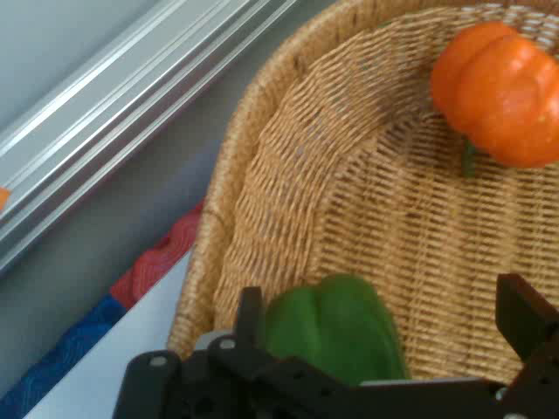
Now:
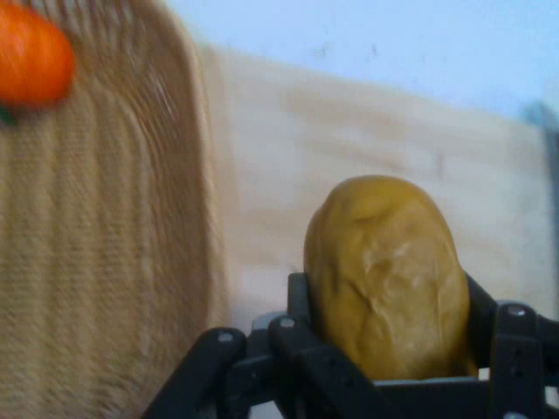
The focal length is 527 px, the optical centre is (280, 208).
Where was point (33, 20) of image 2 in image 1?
out of view
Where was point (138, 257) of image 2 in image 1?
out of view
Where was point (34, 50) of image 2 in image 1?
out of view
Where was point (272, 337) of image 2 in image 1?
on the gripper
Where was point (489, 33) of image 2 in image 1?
out of view
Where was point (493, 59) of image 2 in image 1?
out of view
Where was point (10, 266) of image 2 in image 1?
[472, 360]
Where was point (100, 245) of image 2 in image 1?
out of view
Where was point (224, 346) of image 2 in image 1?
on the gripper
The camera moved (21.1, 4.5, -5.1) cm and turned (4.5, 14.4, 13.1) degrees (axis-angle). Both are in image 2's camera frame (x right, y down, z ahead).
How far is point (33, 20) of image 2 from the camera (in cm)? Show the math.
Same point in image 1: out of view, so can't triangulate
Depth by eye ≈ 33.5 cm
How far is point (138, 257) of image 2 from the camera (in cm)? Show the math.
Same point in image 1: out of view, so can't triangulate
Depth by eye ≈ 33.5 cm
